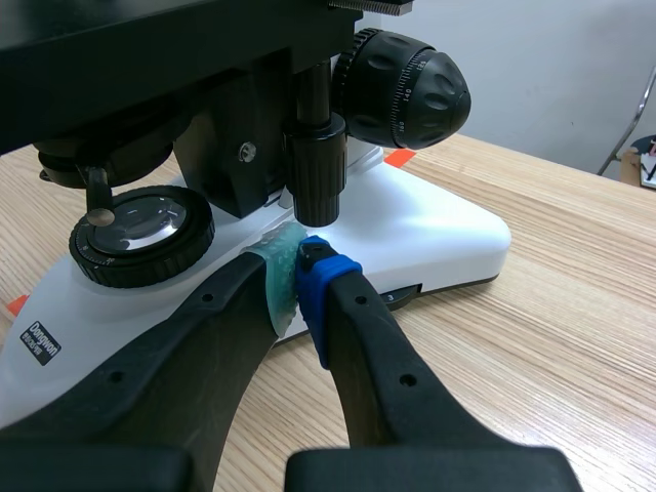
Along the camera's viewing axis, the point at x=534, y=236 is 305 millimeters out.
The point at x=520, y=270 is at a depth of 280 millimeters.
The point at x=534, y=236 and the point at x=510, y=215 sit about 27 millimeters from each other.
